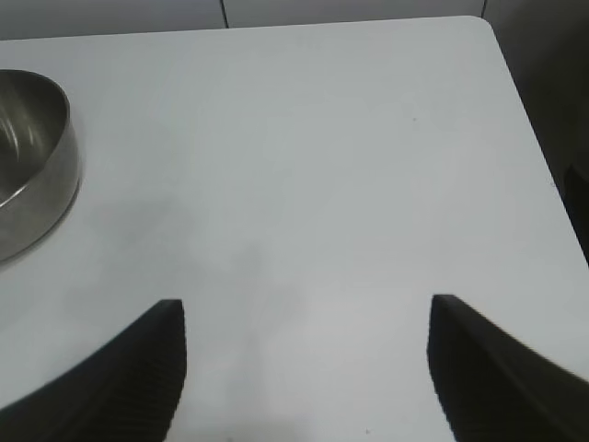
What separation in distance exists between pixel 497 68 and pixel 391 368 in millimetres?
401

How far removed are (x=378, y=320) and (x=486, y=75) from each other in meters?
0.350

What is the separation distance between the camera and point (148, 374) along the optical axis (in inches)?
3.79

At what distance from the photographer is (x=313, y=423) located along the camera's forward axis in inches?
12.02

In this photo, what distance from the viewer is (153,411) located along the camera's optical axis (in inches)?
3.89

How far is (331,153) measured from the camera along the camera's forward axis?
471 mm

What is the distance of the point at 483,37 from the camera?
0.606 meters

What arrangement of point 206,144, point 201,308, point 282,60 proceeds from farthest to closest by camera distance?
point 282,60 → point 206,144 → point 201,308

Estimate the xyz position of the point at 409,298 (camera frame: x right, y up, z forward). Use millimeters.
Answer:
(86, -68, 364)

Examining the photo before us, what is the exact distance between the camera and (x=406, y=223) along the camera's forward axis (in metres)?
0.413

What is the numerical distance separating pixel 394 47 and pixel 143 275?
1.360ft

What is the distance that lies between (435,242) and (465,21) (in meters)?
0.379

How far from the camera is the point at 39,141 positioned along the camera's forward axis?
1.501 feet

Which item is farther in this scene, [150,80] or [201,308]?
[150,80]

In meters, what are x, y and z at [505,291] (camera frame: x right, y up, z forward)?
(0.161, -0.062, 0.367)

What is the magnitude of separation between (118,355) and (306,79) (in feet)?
1.639

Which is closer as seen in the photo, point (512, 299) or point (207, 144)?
point (512, 299)

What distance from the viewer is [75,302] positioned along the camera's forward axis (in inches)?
14.29

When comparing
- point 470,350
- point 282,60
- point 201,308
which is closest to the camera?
point 470,350

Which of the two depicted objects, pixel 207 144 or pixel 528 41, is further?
pixel 528 41

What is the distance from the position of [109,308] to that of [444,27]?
1.739ft

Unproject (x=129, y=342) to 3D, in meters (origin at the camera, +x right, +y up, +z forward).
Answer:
(-0.034, -0.026, 0.095)

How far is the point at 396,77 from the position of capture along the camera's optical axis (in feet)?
1.814
